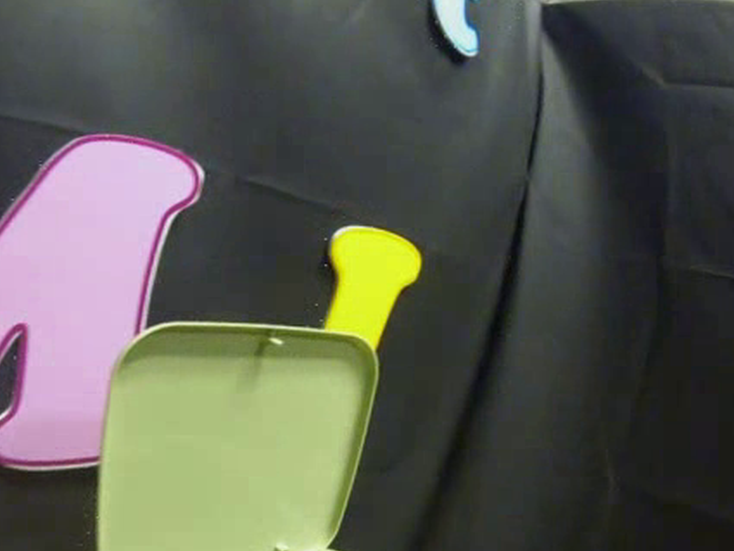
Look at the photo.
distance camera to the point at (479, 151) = 74.9cm.
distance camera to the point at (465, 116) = 71.9cm.
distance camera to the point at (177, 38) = 39.6cm.
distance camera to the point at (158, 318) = 41.4cm.
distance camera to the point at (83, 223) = 35.5cm.
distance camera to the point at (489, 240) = 79.0cm.
